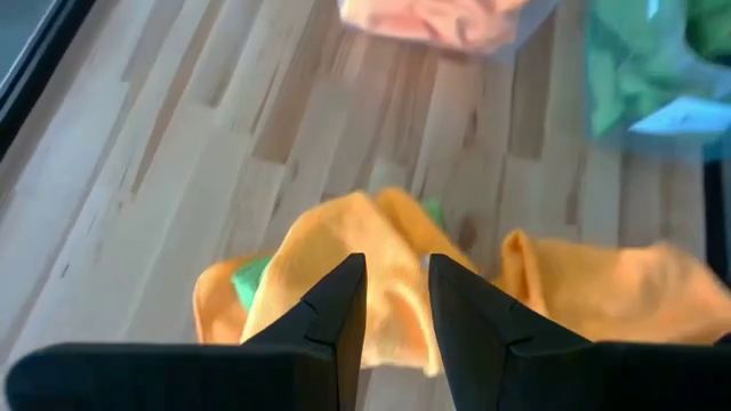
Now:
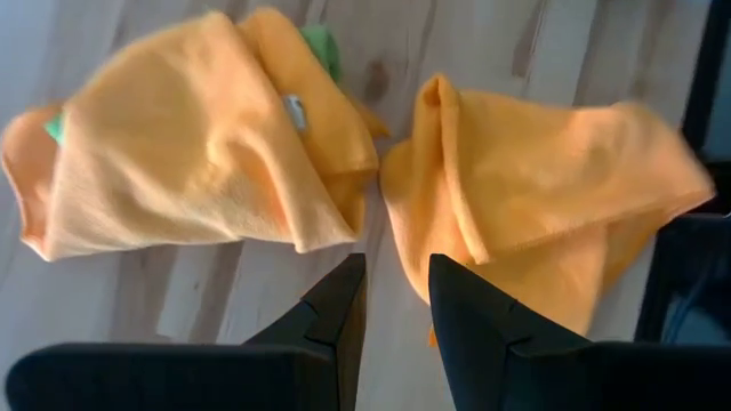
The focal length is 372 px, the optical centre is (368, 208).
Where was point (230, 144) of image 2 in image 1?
[386, 294]
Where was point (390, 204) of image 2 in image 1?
hidden
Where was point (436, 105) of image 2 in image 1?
[518, 251]
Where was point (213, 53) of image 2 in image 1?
[365, 225]
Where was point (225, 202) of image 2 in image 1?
[380, 337]
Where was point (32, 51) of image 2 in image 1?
[216, 219]
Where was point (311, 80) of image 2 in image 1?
[438, 243]
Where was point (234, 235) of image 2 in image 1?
[378, 362]
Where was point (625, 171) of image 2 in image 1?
[672, 299]
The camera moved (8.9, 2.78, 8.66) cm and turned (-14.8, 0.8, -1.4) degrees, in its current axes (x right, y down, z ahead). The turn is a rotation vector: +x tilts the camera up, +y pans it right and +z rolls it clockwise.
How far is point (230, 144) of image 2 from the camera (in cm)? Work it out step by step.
Match in image 1: (386, 294)
Lens distortion: small
With the camera's turn undone = (386, 294) rotated by (14.8, -0.8, 1.4) degrees = (379, 197)
Parallax in x = 379 - 230 = 149 px
Pixels from centre = 379 - 368 = 11 px
Depth = (focal length * move right - pixels from centre * move ahead) / parallax = (372 * 8.9 - 11 * 8.66) / 149 = (3310.8 - 95.26) / 149 = 3215.54 / 149 = 21.6 cm
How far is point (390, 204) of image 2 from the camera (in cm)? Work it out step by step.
Match in image 1: hidden, so can't triangulate
Depth by eye: about 26.9 cm
